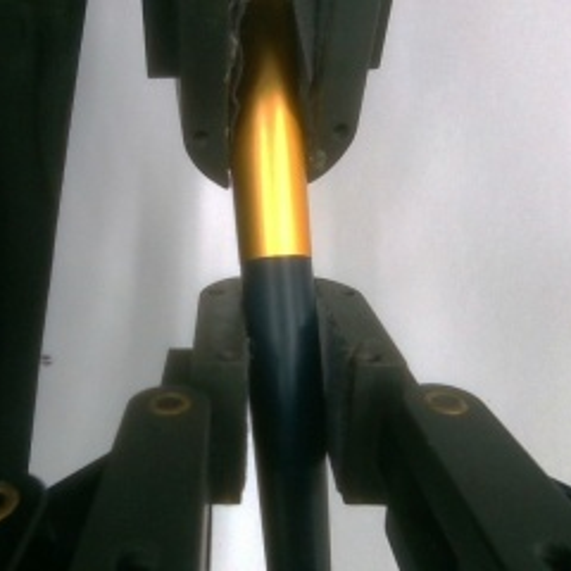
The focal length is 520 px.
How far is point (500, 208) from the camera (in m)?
0.176
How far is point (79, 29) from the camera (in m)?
0.179
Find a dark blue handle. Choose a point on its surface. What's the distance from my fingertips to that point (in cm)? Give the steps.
Where the fingertips would meet: at (268, 315), depth: about 11.2 cm
Dark blue handle: at (284, 393), depth: about 8.1 cm
Ahead = object depth - fingertip depth = 8.1 - 11.2 = -3.1 cm
Right of the fingertips: about 0.0 cm
Down from the fingertips: about 1.0 cm
Distance = sqrt(ahead^2 + right^2 + down^2) = sqrt((-3.1)^2 + 0.0^2 + 1.0^2) = 3.3 cm
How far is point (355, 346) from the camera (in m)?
0.073
